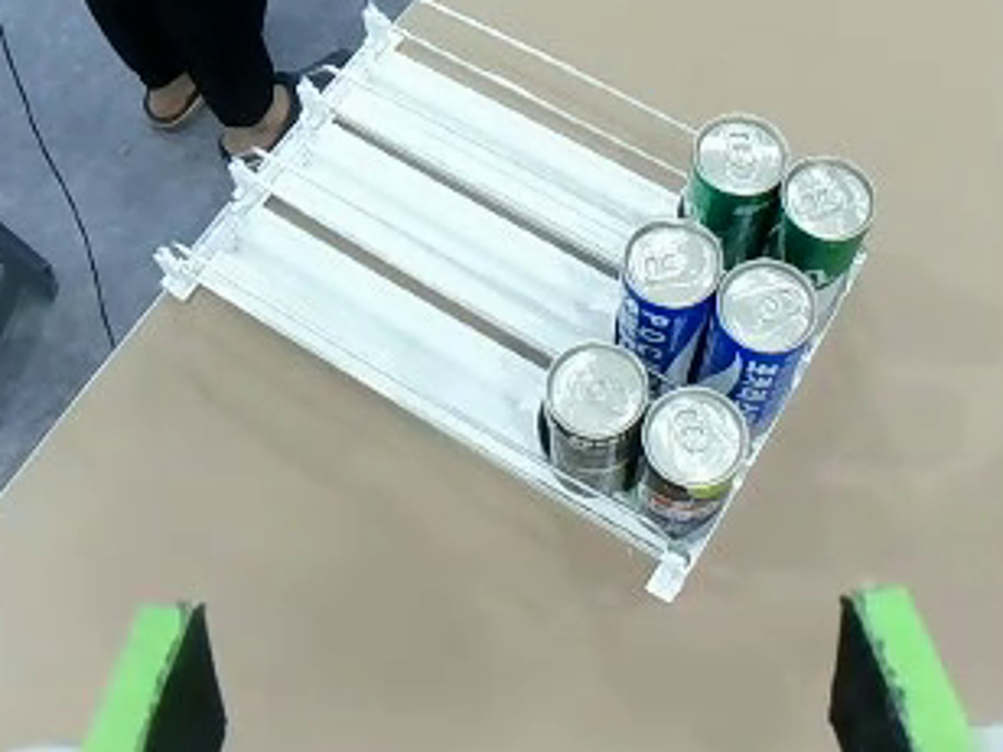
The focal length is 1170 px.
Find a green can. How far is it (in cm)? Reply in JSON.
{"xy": [737, 161], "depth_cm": 61.5}
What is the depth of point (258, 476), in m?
0.686
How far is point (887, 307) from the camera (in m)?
0.727
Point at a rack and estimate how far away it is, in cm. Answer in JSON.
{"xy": [434, 229], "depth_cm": 75.4}
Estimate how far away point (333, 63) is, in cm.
194.1
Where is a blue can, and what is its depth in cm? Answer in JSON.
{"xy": [760, 333], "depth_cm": 56.8}
